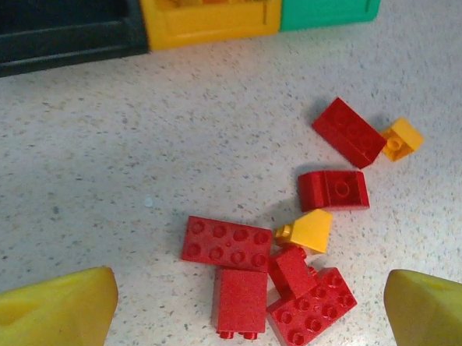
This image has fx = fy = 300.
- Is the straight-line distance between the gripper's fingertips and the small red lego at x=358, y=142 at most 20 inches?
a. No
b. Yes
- b
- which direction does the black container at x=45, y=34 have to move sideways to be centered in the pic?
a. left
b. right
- b
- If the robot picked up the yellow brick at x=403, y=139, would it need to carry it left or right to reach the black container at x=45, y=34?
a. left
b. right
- a
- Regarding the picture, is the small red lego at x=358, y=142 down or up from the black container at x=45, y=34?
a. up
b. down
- b
